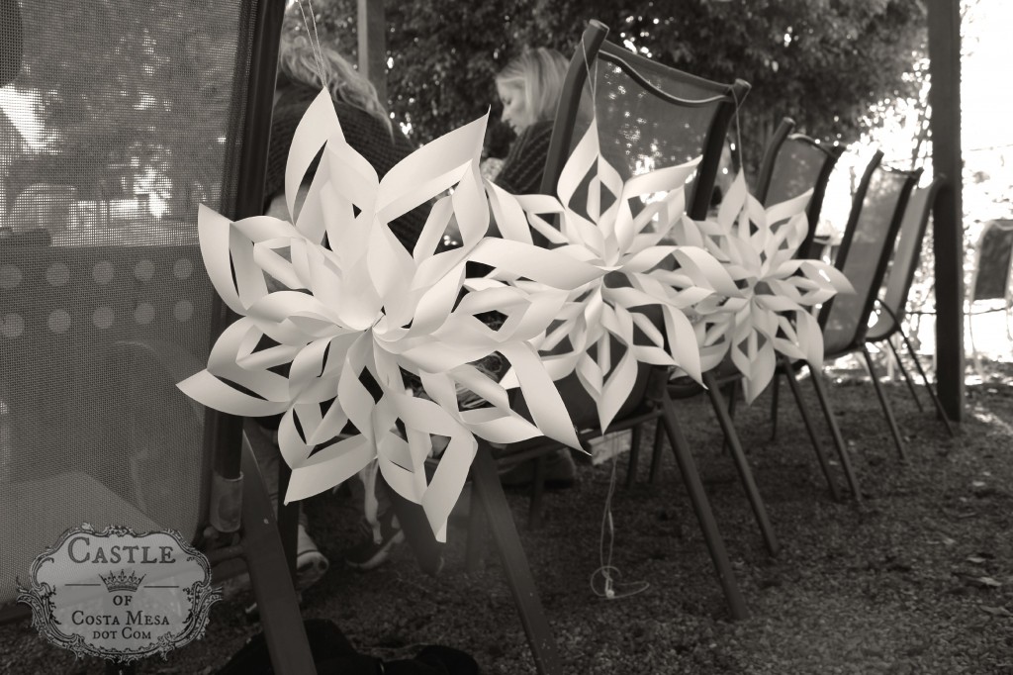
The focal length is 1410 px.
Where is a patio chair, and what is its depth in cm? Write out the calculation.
Position in the image: (638, 150)
Endpoints: (601, 25), (735, 613)
Size in the image = sqrt((735 - 601)**2 + (613 - 25)**2) = 603 px
Real size ~ 94.2 cm
Distance from the camera = focal length * real size / size in the image = 1410 * 94.2 / 603 = 220.3 cm
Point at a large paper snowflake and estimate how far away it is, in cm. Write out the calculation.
Position in the image: (380, 320)
Endpoints: (286, 170), (471, 459)
Size in the image = sqrt((471 - 286)**2 + (459 - 170)**2) = 343 px
Real size ~ 34.4 cm
Distance from the camera = focal length * real size / size in the image = 1410 * 34.4 / 343 = 141.4 cm
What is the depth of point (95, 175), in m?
1.46
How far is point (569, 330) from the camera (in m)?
1.64
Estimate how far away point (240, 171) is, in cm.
151.9
